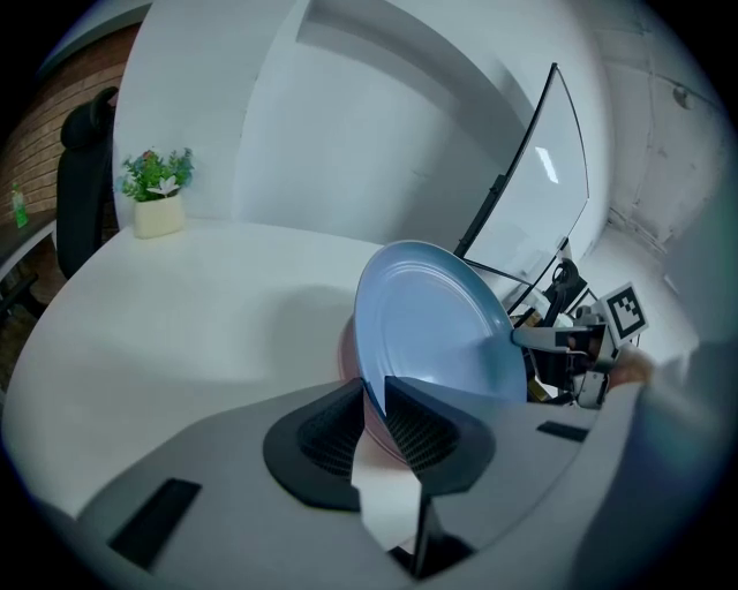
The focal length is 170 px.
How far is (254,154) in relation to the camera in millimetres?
359

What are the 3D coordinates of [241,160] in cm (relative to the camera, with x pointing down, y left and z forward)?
(-32.3, 31.7, 30.3)

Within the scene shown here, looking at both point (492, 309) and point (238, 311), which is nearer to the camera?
point (238, 311)

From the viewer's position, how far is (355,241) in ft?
1.75

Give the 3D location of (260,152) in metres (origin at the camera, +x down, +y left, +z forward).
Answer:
(-0.431, 0.342, 0.392)

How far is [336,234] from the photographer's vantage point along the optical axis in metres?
0.69

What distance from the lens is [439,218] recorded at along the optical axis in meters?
0.80

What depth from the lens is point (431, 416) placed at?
0.06 meters

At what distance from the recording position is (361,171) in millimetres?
554

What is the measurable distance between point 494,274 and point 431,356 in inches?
62.15

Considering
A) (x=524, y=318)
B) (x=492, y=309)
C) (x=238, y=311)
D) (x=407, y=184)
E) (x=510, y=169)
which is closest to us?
(x=238, y=311)

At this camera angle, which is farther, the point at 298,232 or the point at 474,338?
the point at 298,232

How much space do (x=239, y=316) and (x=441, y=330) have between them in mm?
249

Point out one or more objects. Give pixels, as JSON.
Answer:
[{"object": "small potted plant", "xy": [156, 195]}]

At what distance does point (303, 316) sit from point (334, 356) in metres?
0.07

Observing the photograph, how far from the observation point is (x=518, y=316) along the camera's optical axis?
6.573ft

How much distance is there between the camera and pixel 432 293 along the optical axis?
19.7 cm

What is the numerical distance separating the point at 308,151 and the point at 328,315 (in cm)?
55.0
